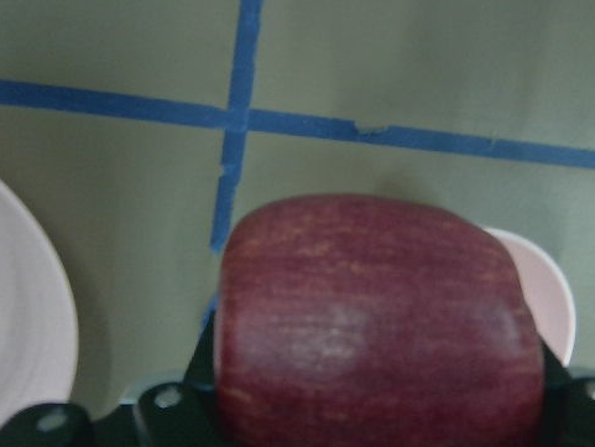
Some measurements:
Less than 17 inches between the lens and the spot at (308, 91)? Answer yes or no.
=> Yes.
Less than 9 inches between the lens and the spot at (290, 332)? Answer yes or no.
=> Yes.
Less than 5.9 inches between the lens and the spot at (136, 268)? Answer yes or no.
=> No.
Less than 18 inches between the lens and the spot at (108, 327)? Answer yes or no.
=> Yes.
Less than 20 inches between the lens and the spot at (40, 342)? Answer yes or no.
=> Yes.
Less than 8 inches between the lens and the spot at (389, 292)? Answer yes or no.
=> Yes.
